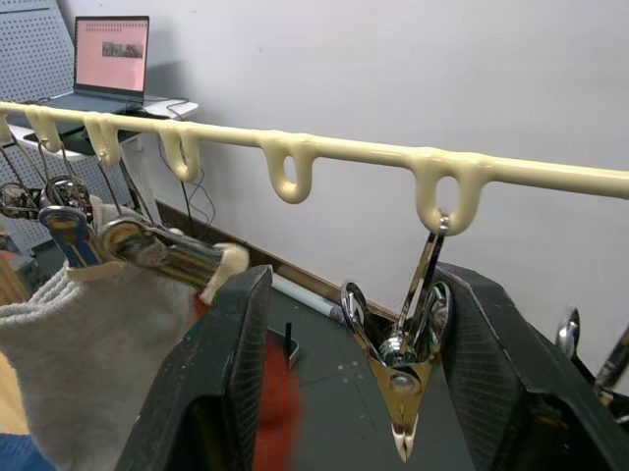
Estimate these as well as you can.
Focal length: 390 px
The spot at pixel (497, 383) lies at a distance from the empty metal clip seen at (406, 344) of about 3.0 centimetres.
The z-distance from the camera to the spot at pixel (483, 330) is 7.1 centimetres.
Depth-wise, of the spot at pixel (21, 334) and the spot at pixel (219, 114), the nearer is the spot at pixel (21, 334).
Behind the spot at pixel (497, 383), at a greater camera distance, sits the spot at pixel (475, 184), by 2.7 centimetres.
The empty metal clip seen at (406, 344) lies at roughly 9.4 centimetres from the camera.
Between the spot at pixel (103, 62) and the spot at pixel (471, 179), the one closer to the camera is the spot at pixel (471, 179).
